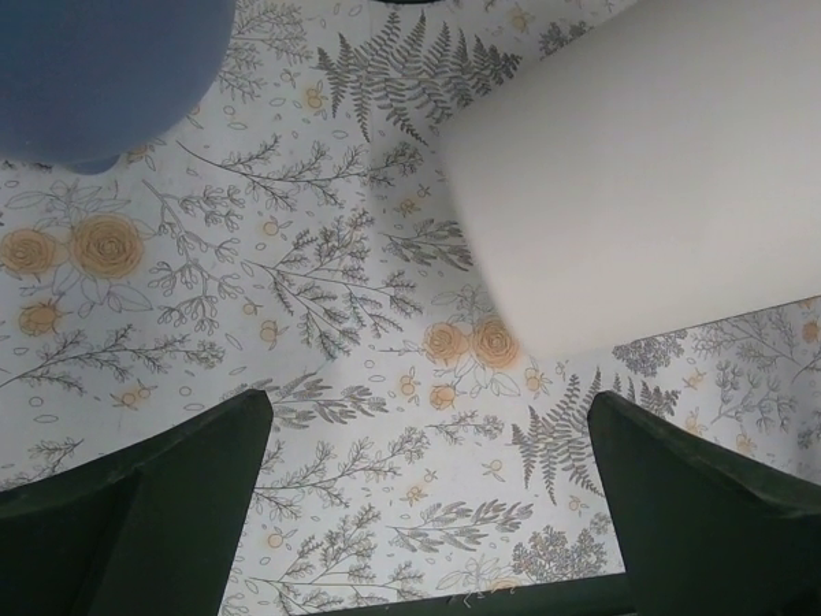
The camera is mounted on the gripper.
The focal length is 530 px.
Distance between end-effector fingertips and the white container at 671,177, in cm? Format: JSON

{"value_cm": 14.2}

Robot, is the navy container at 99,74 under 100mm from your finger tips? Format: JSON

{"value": false}

